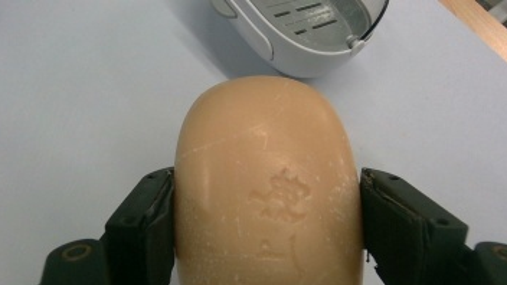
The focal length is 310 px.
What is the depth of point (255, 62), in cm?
22.2
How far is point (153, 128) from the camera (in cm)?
19.9
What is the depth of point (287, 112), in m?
0.087
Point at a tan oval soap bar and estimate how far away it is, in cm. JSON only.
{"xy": [267, 205], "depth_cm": 7.8}
